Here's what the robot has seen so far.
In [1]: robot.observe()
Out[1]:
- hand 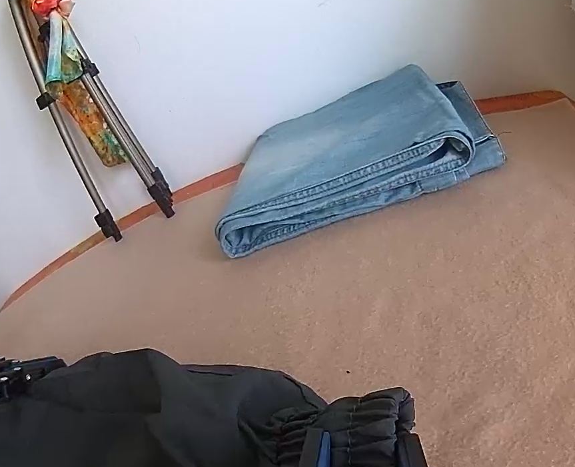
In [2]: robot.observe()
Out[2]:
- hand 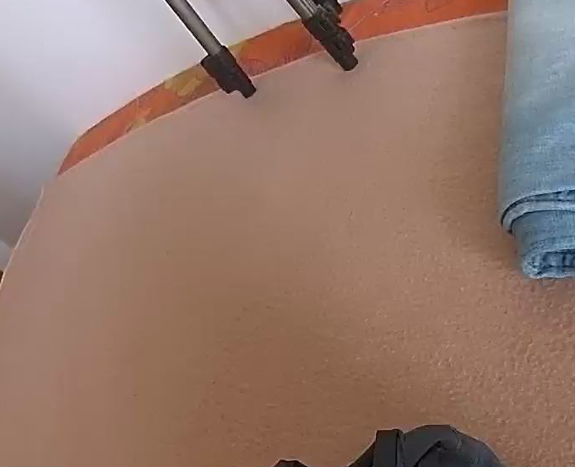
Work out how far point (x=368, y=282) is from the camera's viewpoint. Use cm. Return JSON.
{"result_cm": 25.5}
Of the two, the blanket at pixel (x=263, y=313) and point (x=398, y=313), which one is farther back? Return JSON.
{"result": "blanket at pixel (x=263, y=313)"}
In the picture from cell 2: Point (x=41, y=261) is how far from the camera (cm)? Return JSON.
{"result_cm": 61.9}
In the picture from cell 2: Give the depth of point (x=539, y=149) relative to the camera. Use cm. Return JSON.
{"result_cm": 18.9}
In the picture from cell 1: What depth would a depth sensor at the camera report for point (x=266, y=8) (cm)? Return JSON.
{"result_cm": 48.7}
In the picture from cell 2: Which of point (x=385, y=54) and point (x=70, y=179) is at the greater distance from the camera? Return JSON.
{"result": "point (x=70, y=179)"}
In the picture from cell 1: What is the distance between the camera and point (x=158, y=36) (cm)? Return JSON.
{"result_cm": 51.8}
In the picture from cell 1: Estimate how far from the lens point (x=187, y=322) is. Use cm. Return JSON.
{"result_cm": 31.1}
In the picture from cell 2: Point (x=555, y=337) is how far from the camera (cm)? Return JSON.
{"result_cm": 18.0}
